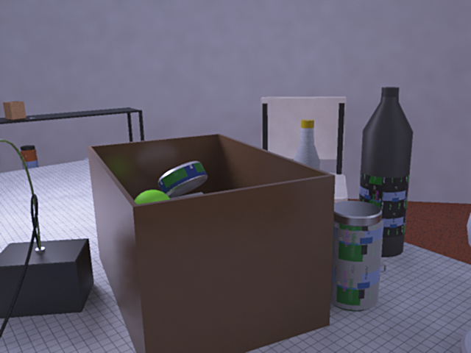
Could you figure out which of the spot at column 135, row 170 and the spot at column 128, row 106 is farther away?
=> The spot at column 128, row 106
What's the distance to the can seen at column 182, row 179 from the camera position?
=> 29.5 inches
The bottle seen at column 387, row 168 closer than 20 inches to the lens? Reply YES or NO.
=> NO
Work out how far the jar seen at column 356, row 255 is from the camera's viewpoint.
=> 24.6 inches
What's the camera's distance to the spot at column 12, row 93?
=> 144.0 inches
